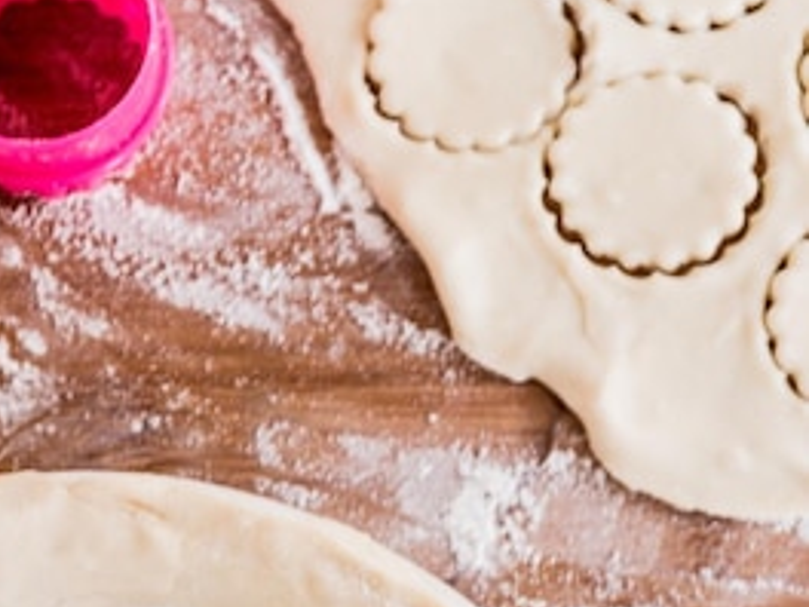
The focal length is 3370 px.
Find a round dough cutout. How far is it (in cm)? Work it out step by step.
Location: (470, 50)
Opposite edges: (369, 41), (574, 62)
Size in the image = √((574 - 369)² + (62 - 41)²) = 206 px
Actual size ≈ 4.8 cm
Depth = focal length · actual size / size in the image = 3370 · 4.8 / 206 = 78.5 cm
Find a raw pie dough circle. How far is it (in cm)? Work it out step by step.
Location: (654, 173)
Opposite edges: (546, 167), (758, 176)
Size in the image = √((758 - 546)² + (176 - 167)²) = 212 px
Actual size ≈ 4.8 cm
Depth = focal length · actual size / size in the image = 3370 · 4.8 / 212 = 76.3 cm
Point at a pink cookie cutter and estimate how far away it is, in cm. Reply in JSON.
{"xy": [41, 56], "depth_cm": 78.9}
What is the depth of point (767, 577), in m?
0.766
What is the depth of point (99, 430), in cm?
77.5
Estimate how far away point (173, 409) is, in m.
0.775
